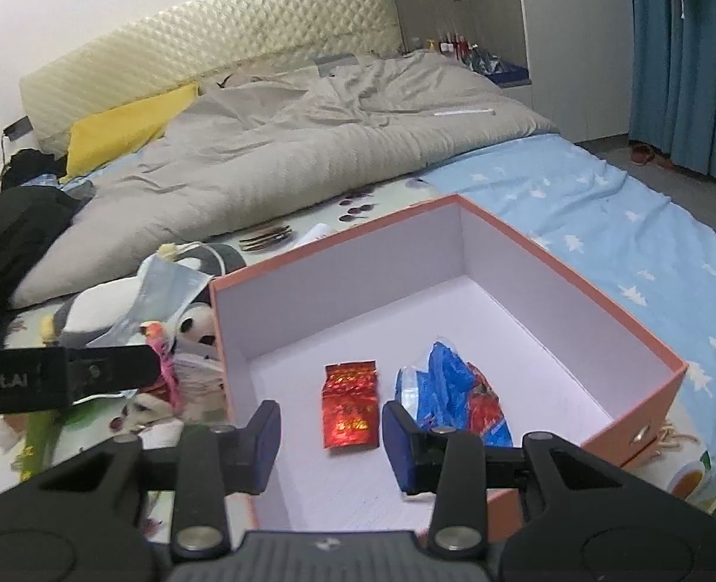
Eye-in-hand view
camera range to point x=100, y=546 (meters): 0.046
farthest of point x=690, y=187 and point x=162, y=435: point x=690, y=187
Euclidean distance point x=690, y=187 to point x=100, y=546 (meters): 2.391
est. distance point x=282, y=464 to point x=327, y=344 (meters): 0.165
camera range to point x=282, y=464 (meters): 0.393
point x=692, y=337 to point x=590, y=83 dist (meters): 1.910
